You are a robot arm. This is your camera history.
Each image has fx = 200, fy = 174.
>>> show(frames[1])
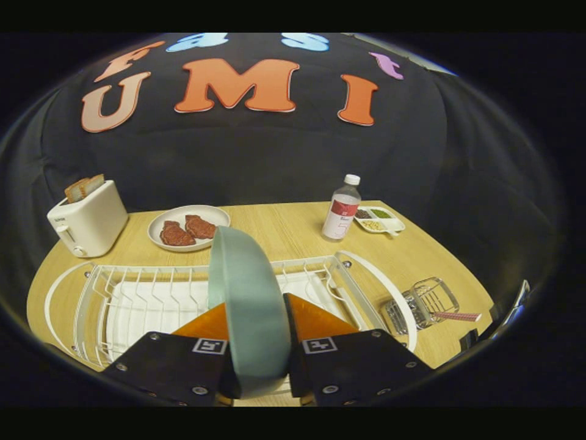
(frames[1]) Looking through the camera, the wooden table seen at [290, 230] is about 48.7 cm away.
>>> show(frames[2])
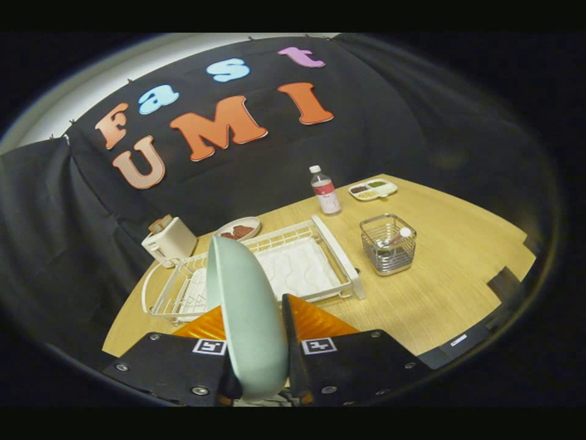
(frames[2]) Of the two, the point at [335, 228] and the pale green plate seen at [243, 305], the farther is the point at [335, 228].
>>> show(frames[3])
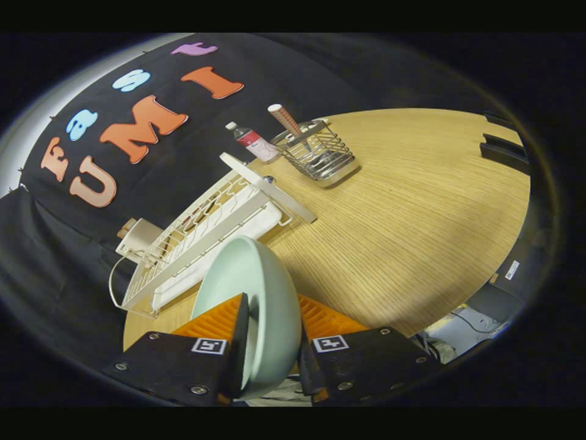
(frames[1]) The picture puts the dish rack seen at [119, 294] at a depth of 21.4 cm.
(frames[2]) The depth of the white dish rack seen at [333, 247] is 30.3 cm.
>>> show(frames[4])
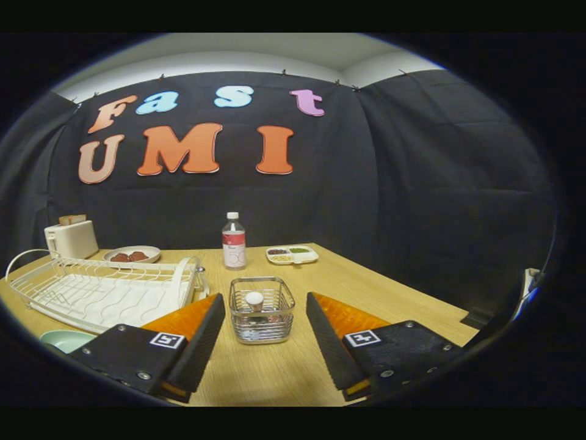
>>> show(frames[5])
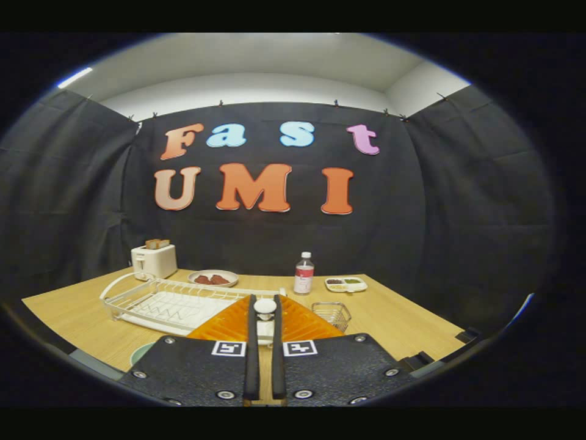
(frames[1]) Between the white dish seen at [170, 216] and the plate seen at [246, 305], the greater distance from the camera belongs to the white dish.
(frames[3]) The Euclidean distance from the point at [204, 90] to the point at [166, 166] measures 39.7 cm.
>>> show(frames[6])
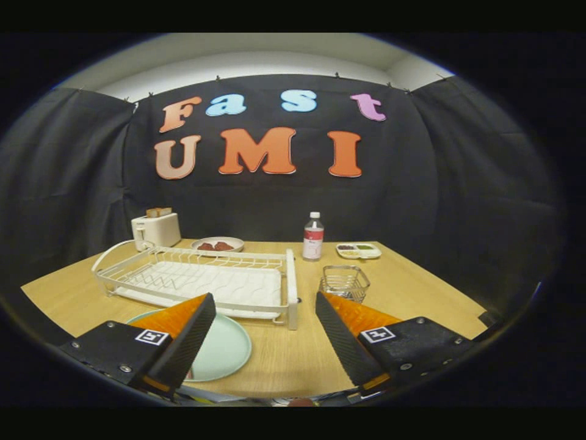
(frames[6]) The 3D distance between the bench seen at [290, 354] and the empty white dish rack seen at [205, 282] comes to 28.1 cm.
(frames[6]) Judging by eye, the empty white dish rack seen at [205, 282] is 40.6 cm from the camera.
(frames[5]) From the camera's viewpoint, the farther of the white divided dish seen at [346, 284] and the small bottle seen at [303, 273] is the white divided dish.
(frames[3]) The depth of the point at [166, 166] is 66.8 cm.
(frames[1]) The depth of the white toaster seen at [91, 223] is 24.0 cm.
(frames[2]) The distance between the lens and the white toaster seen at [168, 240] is 56.2 cm.
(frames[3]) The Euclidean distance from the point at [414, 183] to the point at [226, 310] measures 21.9 cm.
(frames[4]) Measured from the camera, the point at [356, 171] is 89.6 cm away.
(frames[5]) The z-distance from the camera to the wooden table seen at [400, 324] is 39.4 cm.
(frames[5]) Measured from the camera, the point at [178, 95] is 101.5 cm away.
